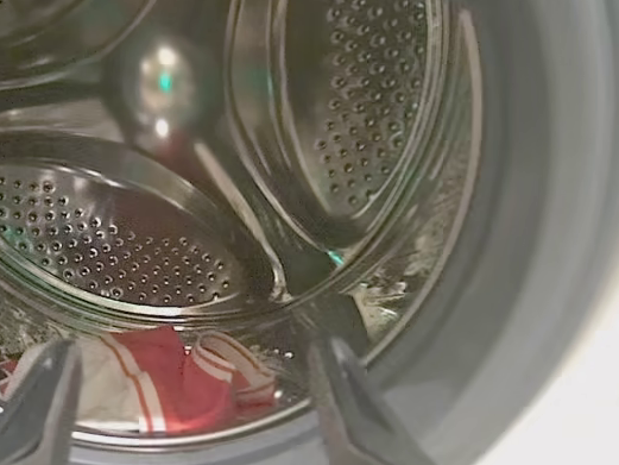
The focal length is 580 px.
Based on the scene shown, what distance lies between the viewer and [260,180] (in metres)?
0.554

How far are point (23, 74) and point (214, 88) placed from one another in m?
0.168

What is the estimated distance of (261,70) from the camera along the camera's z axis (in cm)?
51.4

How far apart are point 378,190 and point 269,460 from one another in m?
0.341

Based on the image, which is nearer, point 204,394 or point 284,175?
point 204,394

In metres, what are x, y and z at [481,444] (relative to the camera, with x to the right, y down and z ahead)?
(0.066, 0.082, 0.229)

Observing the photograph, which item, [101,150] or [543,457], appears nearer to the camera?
[543,457]

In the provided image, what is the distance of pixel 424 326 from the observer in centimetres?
23.8

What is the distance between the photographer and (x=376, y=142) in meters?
0.550

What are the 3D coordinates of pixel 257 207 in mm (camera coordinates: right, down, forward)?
(-51, -23, 565)

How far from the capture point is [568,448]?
0.236 m

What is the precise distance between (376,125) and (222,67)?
0.476ft

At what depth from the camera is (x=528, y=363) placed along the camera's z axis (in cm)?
21.2

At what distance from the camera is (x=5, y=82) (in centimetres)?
48.8

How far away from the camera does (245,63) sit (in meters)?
0.509

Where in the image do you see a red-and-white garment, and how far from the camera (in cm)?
[168,391], 37.2 cm

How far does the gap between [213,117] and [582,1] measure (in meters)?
0.392

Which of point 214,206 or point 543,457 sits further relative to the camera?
point 214,206
